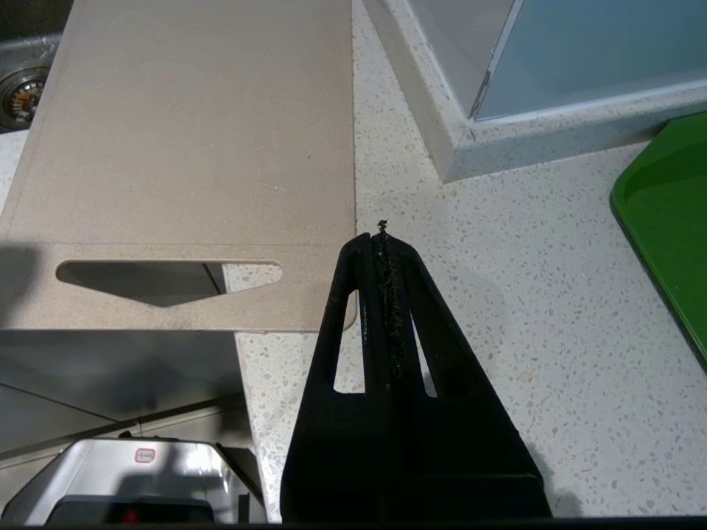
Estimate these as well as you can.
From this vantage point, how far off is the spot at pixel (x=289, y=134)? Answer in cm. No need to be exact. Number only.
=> 35
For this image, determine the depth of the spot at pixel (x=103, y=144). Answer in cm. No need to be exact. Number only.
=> 35
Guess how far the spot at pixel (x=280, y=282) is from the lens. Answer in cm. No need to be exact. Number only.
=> 30
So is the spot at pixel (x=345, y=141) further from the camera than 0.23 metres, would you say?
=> Yep
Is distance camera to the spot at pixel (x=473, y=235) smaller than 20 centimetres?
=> Nope
